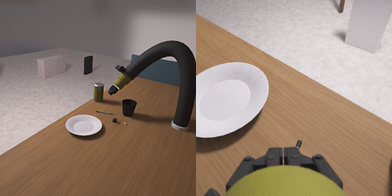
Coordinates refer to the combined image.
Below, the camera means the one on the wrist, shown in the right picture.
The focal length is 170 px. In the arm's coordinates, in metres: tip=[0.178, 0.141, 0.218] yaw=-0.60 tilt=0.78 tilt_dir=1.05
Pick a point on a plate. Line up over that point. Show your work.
Plate: pixel (221, 100)
Where the gripper would land, going straight down: (292, 191)
Gap right in the image ≈ -0.135 m
Gap up in the image ≈ 0.165 m
Image right, in the arm's axes = (cos(yaw), sin(yaw)) = (cos(-0.60), sin(-0.60)) = (0.825, -0.565)
Image up, in the arm's axes = (-sin(yaw), cos(yaw)) = (0.565, 0.825)
Move = gap right × image right + gap up × image up = -0.135 × (0.825, -0.565) + 0.165 × (0.565, 0.825) = (-0.018, 0.212) m
Target = tip + move = (0.178, 0.141) + (-0.018, 0.212) = (0.160, 0.353) m
Length of the move = √((-0.018)² + 0.212²) = 0.213 m
Already lined up (within 0.02 m)? 0.213 ≥ 0.02, so no
